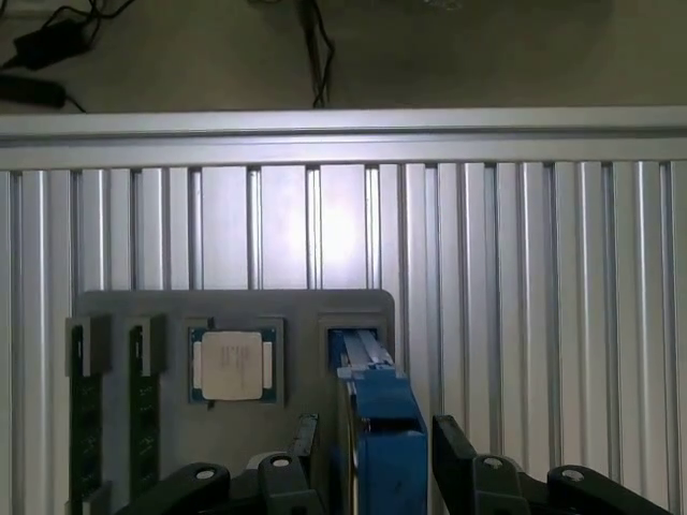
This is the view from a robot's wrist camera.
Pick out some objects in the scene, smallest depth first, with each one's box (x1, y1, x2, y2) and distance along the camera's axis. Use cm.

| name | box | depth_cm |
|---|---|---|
| blue connector | [330, 330, 428, 515] | 12.0 |
| gray plastic tray | [75, 290, 394, 511] | 26.9 |
| black power adapter | [0, 74, 69, 109] | 112.0 |
| black power adapter | [2, 19, 90, 71] | 112.1 |

